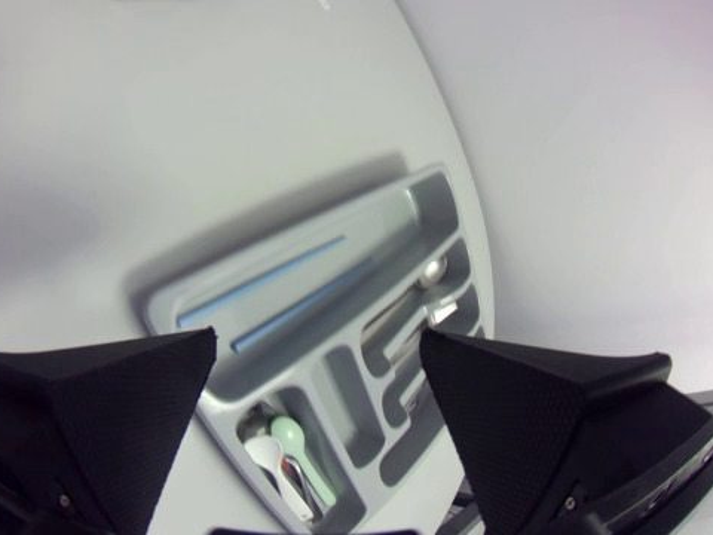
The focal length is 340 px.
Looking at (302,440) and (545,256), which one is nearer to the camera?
(302,440)

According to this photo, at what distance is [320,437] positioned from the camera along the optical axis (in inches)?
9.44

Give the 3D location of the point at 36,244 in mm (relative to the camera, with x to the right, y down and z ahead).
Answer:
(-179, -10, 126)

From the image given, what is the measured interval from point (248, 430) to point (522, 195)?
63.7 centimetres

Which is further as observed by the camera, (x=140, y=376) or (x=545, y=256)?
(x=545, y=256)

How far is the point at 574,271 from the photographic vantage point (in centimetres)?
62.5

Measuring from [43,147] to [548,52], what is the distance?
2.260 ft

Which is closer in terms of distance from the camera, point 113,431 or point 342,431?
point 113,431

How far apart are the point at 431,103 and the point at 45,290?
1.925 ft

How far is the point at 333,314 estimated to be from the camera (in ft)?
0.899

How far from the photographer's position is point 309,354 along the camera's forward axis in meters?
0.226

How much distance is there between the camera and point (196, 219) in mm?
211

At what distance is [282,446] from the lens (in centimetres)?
23.4

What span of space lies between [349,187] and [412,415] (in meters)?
0.275

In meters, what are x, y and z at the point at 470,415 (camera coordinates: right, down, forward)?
(0.029, 0.037, 0.076)

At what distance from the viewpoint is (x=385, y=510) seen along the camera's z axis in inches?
13.86

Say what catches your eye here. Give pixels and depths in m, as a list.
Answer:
- white spoon [257,449]: 0.215 m
- thin blue stick [277,272]: 0.258 m
- green spoon [291,436]: 0.237 m

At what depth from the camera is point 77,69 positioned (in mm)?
137
